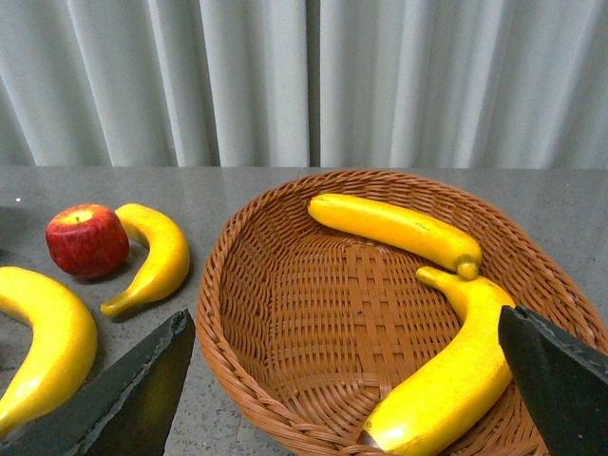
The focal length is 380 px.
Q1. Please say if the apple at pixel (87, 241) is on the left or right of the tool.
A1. left

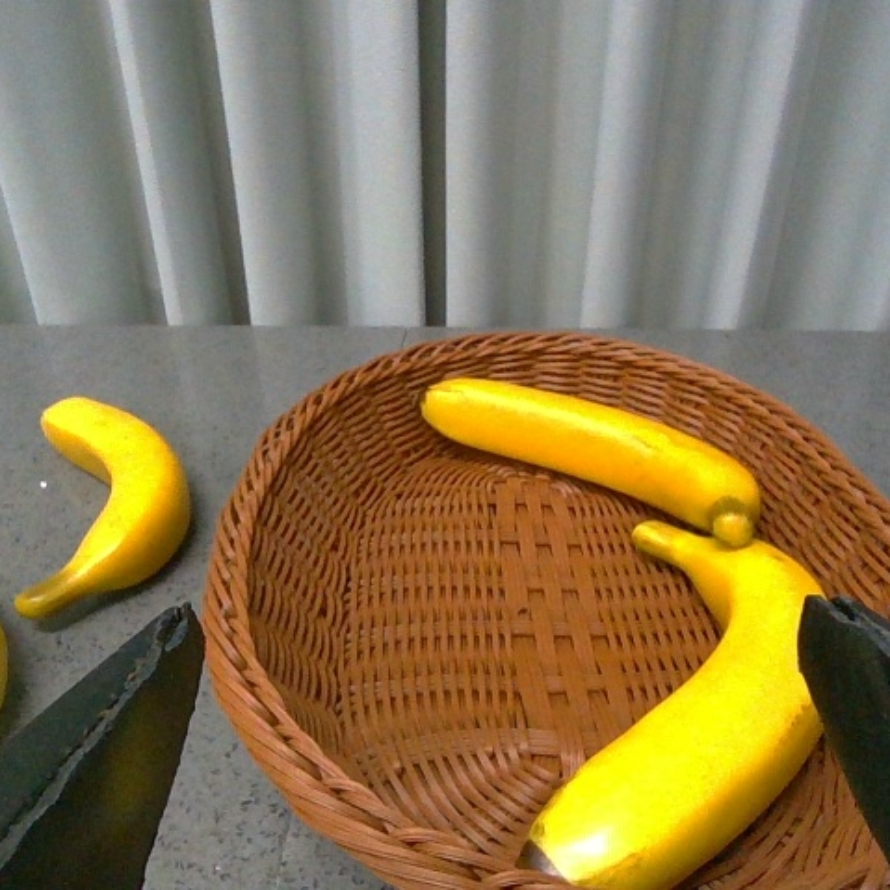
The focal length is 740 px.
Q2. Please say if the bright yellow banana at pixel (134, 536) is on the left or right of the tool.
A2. left

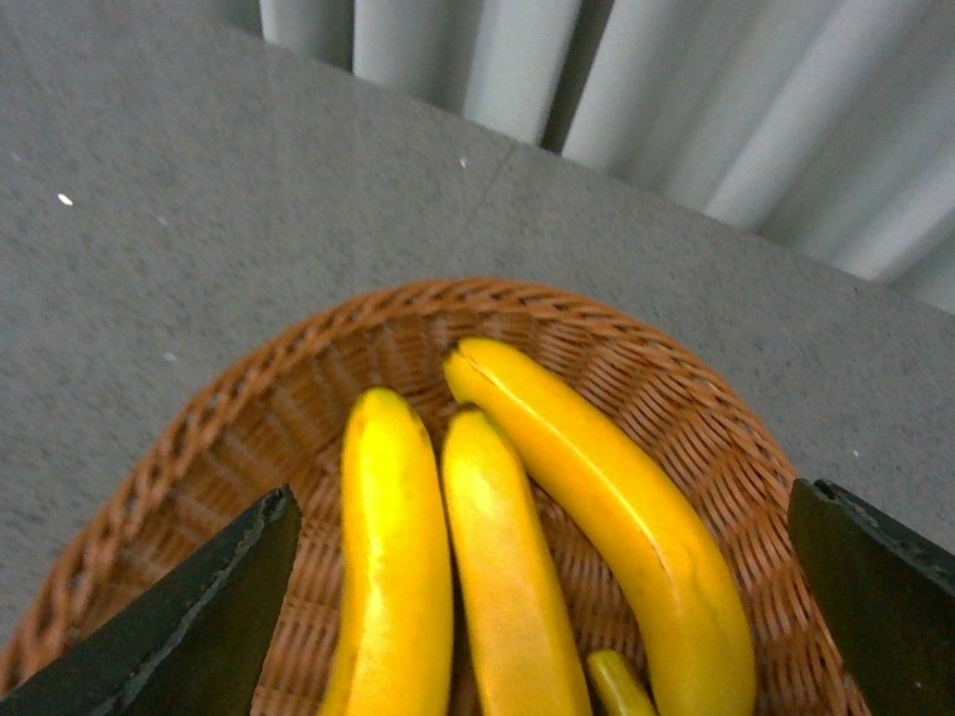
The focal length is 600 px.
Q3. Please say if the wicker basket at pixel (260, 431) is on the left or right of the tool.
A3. left

